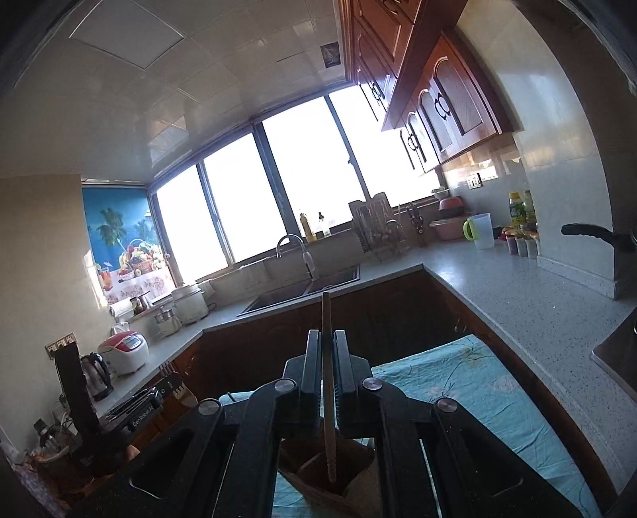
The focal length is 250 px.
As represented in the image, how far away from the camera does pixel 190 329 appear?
62.88 inches

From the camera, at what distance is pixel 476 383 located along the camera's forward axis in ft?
1.31

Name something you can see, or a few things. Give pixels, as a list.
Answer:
- wooden utensil holder (338, 490)
- wooden chopstick (327, 359)

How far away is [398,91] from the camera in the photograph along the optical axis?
946 mm

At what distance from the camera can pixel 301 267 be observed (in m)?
1.84

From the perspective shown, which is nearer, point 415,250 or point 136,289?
point 415,250

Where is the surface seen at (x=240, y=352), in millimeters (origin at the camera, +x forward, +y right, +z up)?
(1467, -536, -513)

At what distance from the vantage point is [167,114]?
3.855ft

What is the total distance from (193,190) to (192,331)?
136.6 centimetres

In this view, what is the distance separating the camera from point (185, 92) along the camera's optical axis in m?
1.05

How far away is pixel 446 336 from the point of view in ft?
3.38

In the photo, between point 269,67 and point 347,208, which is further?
point 347,208

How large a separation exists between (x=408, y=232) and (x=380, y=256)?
0.25m

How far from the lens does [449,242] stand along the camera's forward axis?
1.42 meters

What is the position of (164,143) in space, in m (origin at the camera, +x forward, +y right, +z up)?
(1.522, -1.338, 1.092)

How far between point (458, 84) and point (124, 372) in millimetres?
2041

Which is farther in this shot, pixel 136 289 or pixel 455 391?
pixel 136 289

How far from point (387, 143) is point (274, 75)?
3.416 feet
